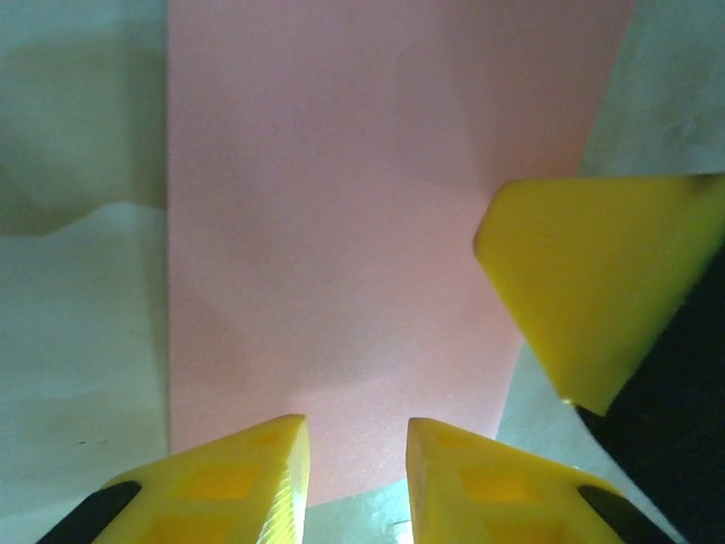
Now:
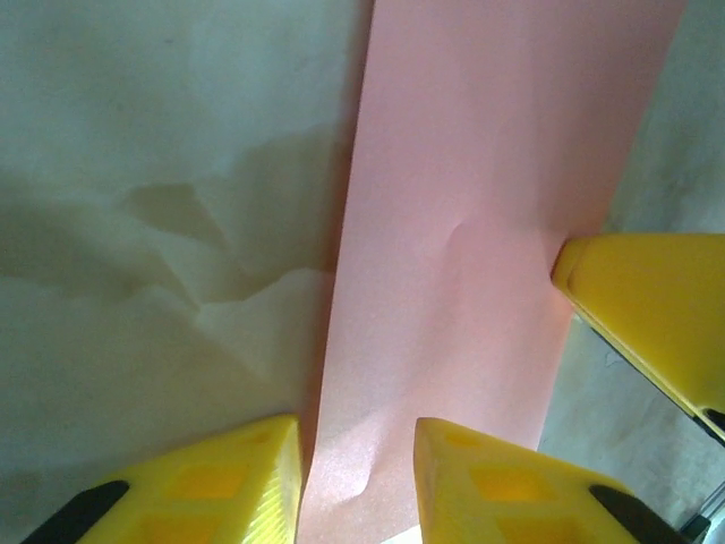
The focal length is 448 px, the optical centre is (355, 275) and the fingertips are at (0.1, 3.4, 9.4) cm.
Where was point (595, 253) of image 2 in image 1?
[502, 202]
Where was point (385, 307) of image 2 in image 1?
[255, 267]
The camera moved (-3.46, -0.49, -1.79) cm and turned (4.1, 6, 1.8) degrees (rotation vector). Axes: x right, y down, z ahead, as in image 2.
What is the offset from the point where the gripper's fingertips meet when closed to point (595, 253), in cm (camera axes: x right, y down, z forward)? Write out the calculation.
Match in image 1: (502, 202)
Lens distortion: small
Corrected for the turn = (502, 202) rotated by (-4.1, -6, -1.8) degrees = (449, 232)
Shift in x = 449 − 595 = -146 px
Pixels from centre = 449 − 355 = 94 px
Depth = (focal length × move right − pixels from centre × move ahead) / shift = (448 × (-3.46) − 94 × (-1.79)) / (-146) = (-1550.08 − (-168.26)) / (-146) = -1381.82 / (-146) = 9.5 cm
Right of the camera = (x − centre x) × depth / focal length = (595 − 355) × 9.5 / 448 = 5.1 cm
Down from the camera = (y − centre y) × depth / focal length = (253 − 275) × 9.5 / 448 = -0.5 cm
From the fingertips = (right, down, depth) − fingertips = (5.1, -0.5, 9.5) − (0.1, 3.4, 9.4) = (5.0, -3.9, 0.1) cm
Between the fingers? no
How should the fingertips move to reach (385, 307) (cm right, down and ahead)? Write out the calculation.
Match in image 1: (255, 267)
Lens distortion: small
Corrected for the turn = (255, 267) rotated by (-4.1, -6, -1.8) degrees = (204, 303)
Shift in x = 204 − 385 = -181 px
Pixels from centre = 204 − 355 = -151 px
Depth = (focal length × move right − pixels from centre × move ahead) / shift = (448 × (-3.46) − (-151) × (-1.79)) / (-181) = (-1550.08 − 270.29) / (-181) = -1820.37 / (-181) = 10.1 cm
Right of the camera = (x − centre x) × depth / focal length = (385 − 355) × 10.1 / 448 = 0.7 cm
Down from the camera = (y − centre y) × depth / focal length = (307 − 275) × 10.1 / 448 = 0.7 cm
From the fingertips = (right, down, depth) − fingertips = (0.7, 0.7, 10.1) − (0.1, 3.4, 9.4) = (0.6, -2.7, 0.7) cm
Between the fingers? no
